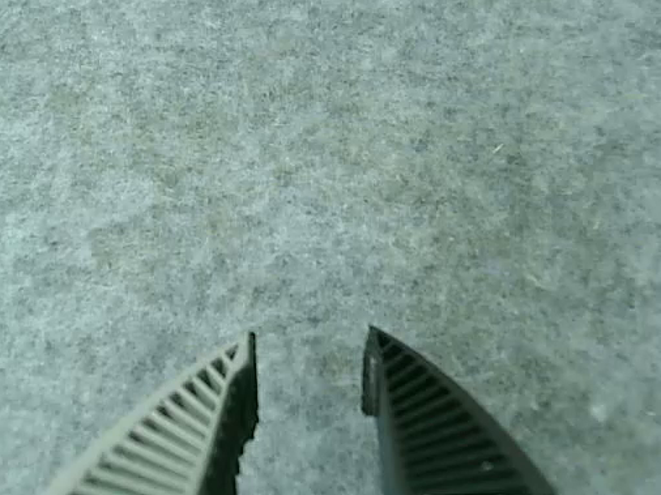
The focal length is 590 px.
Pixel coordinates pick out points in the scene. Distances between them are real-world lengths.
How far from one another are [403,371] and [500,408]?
58 mm

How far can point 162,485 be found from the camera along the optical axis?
87 mm

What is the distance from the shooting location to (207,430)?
94mm

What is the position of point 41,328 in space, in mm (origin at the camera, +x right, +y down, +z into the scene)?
(-85, 24, 172)

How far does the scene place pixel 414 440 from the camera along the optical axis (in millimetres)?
101

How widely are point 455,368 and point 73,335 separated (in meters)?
0.11

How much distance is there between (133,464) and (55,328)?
0.10 metres

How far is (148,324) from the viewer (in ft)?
0.57

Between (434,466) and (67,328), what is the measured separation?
0.401 ft

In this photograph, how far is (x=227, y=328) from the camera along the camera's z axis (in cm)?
17.2

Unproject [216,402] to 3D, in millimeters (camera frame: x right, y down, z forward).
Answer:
(-19, 26, 100)

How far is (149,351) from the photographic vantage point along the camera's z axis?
6.75 inches

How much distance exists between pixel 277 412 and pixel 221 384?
0.208 ft

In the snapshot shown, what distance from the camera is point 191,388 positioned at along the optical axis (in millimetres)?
106

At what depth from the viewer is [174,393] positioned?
4.08 inches

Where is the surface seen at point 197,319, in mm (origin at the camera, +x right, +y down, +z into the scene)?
(-39, 21, 173)

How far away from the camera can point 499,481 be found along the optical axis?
0.09 metres

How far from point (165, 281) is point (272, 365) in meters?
0.04
